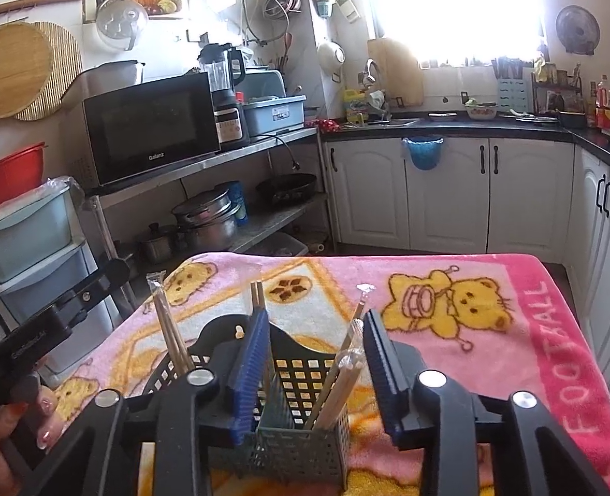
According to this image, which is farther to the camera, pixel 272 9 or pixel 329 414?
pixel 272 9

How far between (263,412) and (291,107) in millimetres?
1461

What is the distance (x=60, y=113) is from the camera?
0.817m

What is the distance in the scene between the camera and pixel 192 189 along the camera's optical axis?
1.409 meters

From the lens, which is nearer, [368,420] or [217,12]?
[368,420]

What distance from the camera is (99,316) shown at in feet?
2.589

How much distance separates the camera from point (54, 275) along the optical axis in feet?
2.134

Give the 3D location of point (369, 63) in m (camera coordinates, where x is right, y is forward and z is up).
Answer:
(0.350, 1.508, 1.008)

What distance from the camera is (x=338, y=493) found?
0.234 meters

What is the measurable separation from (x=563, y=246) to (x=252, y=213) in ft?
4.946

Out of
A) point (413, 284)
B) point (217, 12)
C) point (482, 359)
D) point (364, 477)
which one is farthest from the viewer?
point (217, 12)

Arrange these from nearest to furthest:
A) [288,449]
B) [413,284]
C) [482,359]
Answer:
1. [288,449]
2. [482,359]
3. [413,284]

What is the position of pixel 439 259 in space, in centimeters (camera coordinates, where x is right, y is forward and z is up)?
(26.5, 58.8, -2.5)

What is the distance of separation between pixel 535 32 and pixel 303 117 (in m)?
1.540

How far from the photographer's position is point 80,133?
2.352 feet

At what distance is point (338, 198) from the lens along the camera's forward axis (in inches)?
67.52

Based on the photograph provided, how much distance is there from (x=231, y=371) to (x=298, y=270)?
22.40 inches

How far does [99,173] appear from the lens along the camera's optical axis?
733 mm

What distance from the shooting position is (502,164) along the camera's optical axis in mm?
1157

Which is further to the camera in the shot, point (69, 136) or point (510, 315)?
point (69, 136)

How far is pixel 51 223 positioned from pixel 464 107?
6.560 feet

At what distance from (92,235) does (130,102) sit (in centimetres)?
41.8

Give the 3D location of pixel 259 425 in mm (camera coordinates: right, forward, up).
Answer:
(-36, 215, -136)
